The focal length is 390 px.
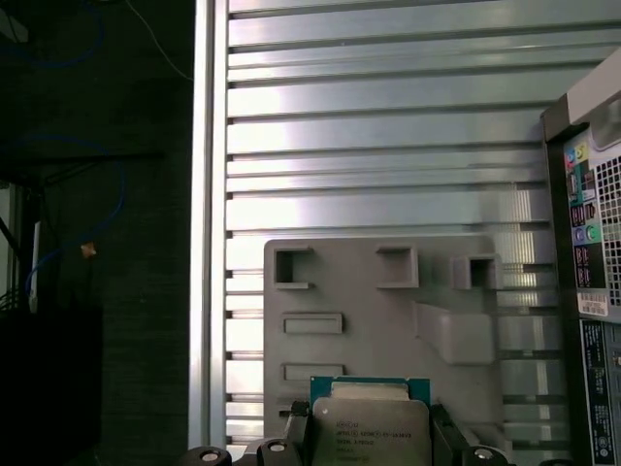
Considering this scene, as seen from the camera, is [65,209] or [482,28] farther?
[65,209]

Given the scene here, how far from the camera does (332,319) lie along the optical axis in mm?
362

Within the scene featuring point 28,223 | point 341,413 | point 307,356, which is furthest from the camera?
point 28,223

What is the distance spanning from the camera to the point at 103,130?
4.450 ft

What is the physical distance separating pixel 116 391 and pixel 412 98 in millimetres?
1325

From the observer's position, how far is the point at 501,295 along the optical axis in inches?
14.19

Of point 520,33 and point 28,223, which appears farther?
point 28,223

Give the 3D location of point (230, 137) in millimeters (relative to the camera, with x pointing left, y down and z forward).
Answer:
(83, -105, 399)

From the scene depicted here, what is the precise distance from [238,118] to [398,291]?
23.9 cm

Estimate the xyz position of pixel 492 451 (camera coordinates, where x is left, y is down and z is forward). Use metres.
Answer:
(-0.053, 0.062, 0.111)

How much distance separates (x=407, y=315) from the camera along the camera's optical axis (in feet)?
1.189

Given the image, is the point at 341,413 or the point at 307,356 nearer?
the point at 341,413

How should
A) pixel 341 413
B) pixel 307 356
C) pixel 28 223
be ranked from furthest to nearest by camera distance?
pixel 28 223 > pixel 307 356 > pixel 341 413

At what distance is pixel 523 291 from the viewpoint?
35.8 cm

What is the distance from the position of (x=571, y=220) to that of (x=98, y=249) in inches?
54.03

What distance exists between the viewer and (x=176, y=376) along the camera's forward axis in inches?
49.39

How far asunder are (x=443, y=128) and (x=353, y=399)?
1.015ft

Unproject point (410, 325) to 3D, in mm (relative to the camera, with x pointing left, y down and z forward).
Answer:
(-95, 82, 362)

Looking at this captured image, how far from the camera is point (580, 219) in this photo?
31.7 cm

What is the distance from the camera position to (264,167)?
390 millimetres

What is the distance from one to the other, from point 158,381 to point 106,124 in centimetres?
90.9

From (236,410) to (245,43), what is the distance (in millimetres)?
375

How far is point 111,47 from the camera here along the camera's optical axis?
4.536 feet
